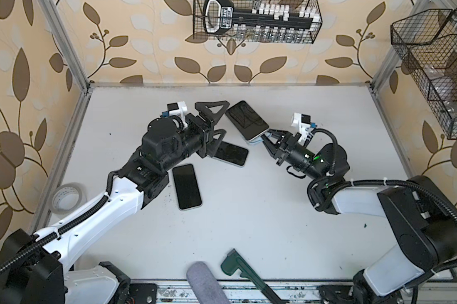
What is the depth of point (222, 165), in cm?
99.8
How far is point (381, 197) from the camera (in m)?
0.51
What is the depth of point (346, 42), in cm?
110.3
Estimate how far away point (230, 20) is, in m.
0.86
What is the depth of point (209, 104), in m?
0.68
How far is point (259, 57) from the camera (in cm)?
115.8
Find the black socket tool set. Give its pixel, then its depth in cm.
(262, 22), 85.0 cm
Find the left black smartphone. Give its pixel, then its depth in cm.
(188, 190), 93.1 cm
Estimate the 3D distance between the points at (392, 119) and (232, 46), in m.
0.68
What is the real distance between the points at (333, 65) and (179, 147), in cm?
80.2
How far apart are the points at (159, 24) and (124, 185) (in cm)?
65.5
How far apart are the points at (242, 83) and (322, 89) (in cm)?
32.0
